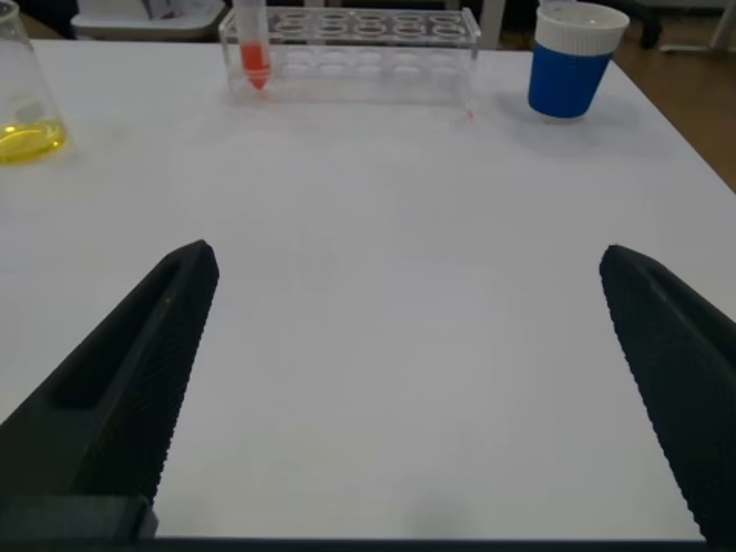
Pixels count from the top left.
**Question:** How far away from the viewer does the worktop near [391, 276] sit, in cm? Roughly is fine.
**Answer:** about 32 centimeters

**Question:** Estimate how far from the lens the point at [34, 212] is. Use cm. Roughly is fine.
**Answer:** about 37 centimeters

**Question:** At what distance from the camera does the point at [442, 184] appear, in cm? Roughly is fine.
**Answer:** about 40 centimeters

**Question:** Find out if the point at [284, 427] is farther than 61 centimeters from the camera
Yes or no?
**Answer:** no

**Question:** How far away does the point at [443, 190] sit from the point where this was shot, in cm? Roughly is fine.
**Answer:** about 40 centimeters

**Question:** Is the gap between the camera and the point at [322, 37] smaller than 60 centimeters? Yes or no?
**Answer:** yes

